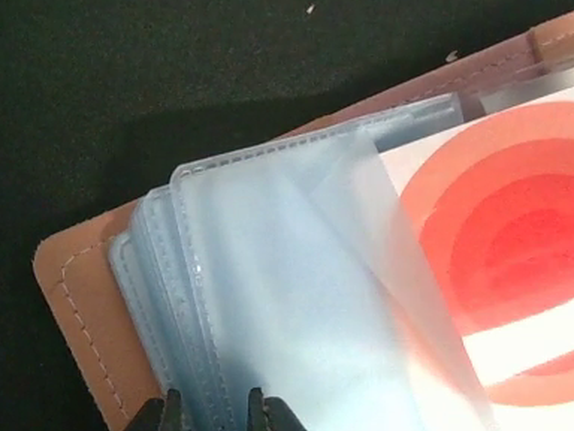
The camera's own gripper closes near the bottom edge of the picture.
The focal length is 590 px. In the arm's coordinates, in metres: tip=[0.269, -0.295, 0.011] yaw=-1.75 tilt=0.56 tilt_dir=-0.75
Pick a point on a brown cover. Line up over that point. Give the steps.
Brown cover: pixel (82, 310)
Going straight down, the gripper lands at: (214, 427)
Gap right in the picture ~ -0.021 m
Gap up in the picture ~ 0.020 m
Picture right, in the arm's axes = (cos(yaw), sin(yaw)) = (cos(-1.75), sin(-1.75)) = (-0.178, -0.984)
Picture up, in the arm's axes = (-sin(yaw), cos(yaw)) = (0.984, -0.178)
Move = gap right * picture right + gap up * picture up = -0.021 * (-0.178, -0.984) + 0.020 * (0.984, -0.178) = (0.023, 0.017) m
New position = tip + move = (0.269, -0.295) + (0.023, 0.017) = (0.292, -0.278) m
Distance to move = sqrt(0.023**2 + 0.017**2) = 0.029 m
Already lined up (within 0.02 m)? 0.029 >= 0.02, so no
